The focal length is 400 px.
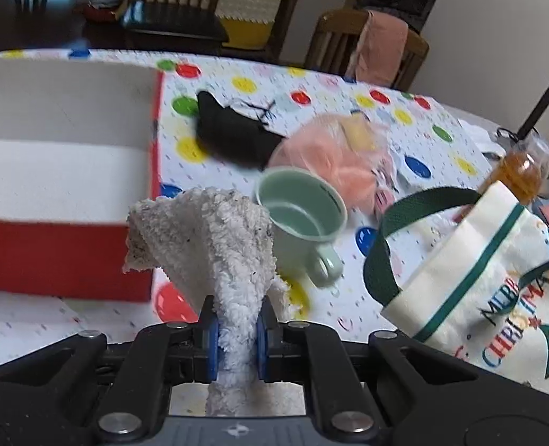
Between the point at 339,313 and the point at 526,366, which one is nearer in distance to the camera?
the point at 526,366

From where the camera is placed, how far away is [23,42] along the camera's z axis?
1.78 meters

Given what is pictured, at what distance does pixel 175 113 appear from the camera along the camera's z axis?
1.634ft

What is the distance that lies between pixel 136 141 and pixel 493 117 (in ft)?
3.21

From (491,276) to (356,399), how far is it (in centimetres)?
17.8

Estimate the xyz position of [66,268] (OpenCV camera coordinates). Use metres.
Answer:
(-0.148, 0.033, 0.256)

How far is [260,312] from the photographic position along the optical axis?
0.13 metres

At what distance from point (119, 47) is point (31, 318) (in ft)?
6.85

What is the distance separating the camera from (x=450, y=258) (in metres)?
0.21

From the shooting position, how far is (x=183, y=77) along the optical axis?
0.56m

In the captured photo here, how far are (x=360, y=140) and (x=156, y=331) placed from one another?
1.204 ft

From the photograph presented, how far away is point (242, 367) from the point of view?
11.9 centimetres

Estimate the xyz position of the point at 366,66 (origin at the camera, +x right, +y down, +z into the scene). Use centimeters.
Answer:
(29.8, -49.1, 116.7)

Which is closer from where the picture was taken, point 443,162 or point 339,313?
point 339,313

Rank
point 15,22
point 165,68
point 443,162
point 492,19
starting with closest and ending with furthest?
point 165,68
point 443,162
point 492,19
point 15,22

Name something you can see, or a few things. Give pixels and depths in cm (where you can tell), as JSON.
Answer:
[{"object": "fluffy white towel", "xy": [209, 239], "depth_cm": 14.5}, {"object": "black cloth", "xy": [230, 128], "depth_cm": 44.6}, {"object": "pink mesh sponge", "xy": [325, 155]}, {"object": "mint green mug", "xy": [299, 218], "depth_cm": 39.5}]

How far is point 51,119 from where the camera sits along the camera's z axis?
0.37 meters

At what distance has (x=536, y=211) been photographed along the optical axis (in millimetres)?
655
